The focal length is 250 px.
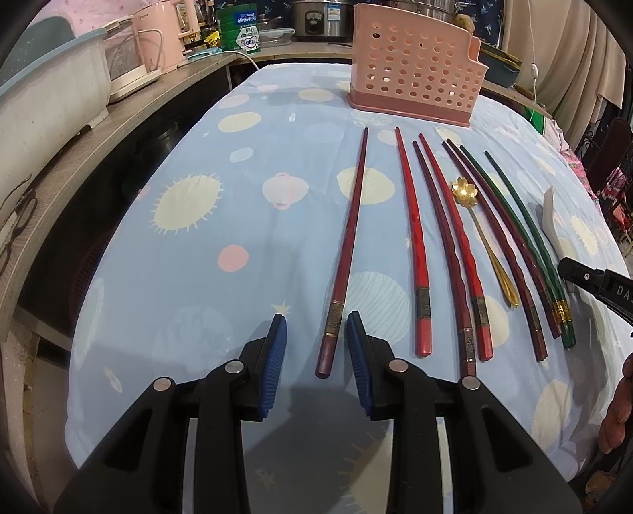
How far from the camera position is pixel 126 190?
1.544ft

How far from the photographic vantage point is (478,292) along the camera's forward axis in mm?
129

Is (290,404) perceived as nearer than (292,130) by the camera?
Yes

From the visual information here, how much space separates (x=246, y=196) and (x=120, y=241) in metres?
0.117

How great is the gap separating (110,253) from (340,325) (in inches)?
7.44

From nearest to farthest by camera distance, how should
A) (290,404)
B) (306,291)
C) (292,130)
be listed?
(290,404) < (306,291) < (292,130)

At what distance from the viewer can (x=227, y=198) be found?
0.578 ft

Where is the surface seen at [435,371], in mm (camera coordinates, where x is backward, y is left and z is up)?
(-108, -62, -60)

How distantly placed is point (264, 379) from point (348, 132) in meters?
0.238

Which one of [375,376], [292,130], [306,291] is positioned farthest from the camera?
[292,130]

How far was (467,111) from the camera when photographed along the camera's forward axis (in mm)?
255

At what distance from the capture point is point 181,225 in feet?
0.533

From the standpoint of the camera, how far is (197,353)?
0.113 meters

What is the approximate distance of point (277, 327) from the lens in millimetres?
108

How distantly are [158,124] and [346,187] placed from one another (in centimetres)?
53.2

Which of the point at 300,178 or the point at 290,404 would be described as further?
the point at 300,178

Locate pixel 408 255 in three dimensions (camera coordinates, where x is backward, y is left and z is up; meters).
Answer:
(-0.149, -0.058, 0.001)

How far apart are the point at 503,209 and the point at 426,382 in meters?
0.191

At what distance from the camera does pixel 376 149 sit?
215 mm

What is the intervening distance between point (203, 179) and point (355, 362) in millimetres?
187

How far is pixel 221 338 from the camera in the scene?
0.119m

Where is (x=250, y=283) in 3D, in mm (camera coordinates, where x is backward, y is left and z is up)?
(-137, 38, -15)

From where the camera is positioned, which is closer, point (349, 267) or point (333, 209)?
point (349, 267)
